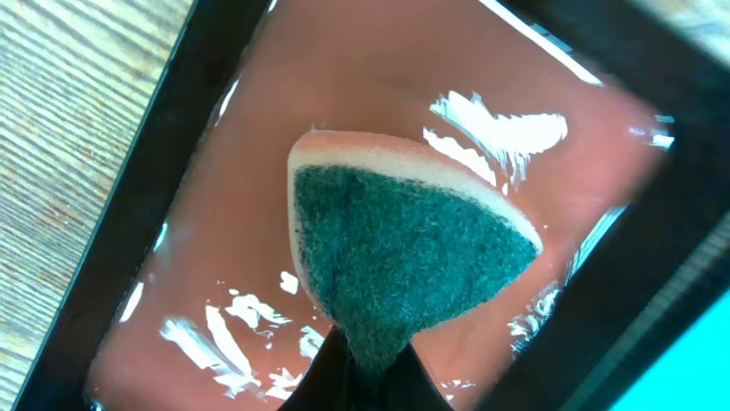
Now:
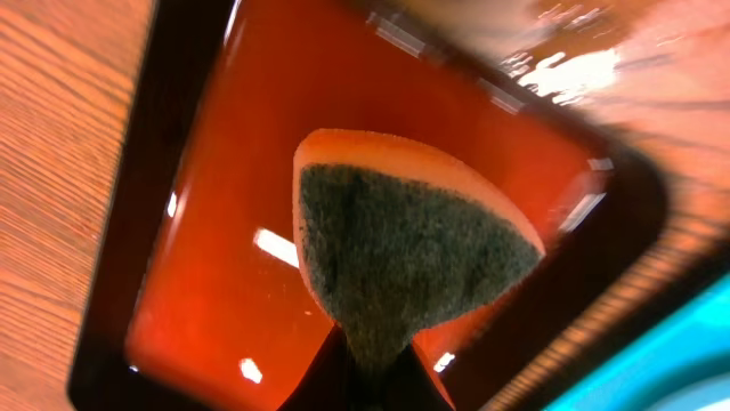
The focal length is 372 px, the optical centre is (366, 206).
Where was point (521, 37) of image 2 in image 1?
out of view
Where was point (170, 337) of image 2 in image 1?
[158, 358]
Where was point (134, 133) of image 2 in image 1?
[181, 48]
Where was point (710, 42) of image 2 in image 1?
out of view
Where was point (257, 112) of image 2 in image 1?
[311, 58]
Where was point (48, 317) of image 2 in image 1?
out of view
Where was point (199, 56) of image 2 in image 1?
out of view
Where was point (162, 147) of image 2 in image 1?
[199, 86]
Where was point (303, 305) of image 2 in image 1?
hidden
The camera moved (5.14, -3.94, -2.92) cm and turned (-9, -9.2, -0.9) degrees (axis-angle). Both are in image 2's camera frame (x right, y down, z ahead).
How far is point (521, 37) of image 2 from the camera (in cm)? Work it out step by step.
In image 1: out of view, so can't triangulate
Estimated depth ≈ 14.4 cm
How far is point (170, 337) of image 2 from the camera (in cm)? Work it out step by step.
In image 1: (158, 358)
Lens distortion: small
With the camera's turn undone = (158, 358) rotated by (9, 9.2, 0.9) degrees = (236, 283)
Disparity in x = 236 - 170 = 66 px
Pixels from centre = 236 - 366 = -130 px
Depth = (focal length · move right - pixels from centre · move ahead) / disparity = (372 · 5.14 - (-130) · (-2.92)) / 66 = (1912.08 - 379.6) / 66 = 1532.48 / 66 = 23.2 cm
